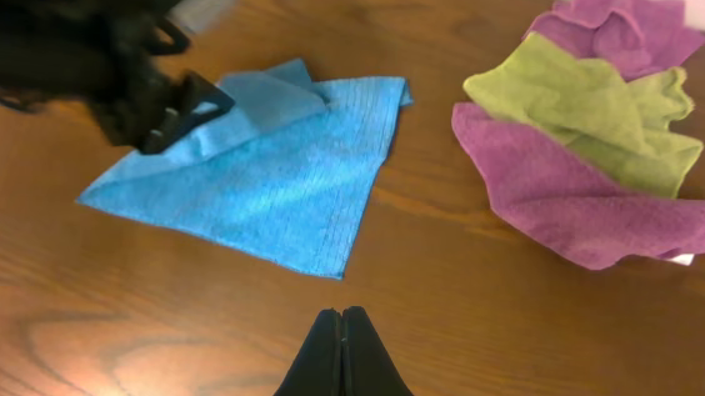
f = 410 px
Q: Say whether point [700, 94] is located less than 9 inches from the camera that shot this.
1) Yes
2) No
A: 2
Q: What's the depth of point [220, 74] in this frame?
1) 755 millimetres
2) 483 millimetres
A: 2
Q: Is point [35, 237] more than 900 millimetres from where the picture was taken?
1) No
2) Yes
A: 1
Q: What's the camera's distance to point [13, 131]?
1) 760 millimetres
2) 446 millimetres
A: 2
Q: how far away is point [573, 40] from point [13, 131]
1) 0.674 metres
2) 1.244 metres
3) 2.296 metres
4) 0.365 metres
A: 1
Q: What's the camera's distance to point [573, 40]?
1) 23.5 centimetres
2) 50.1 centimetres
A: 2
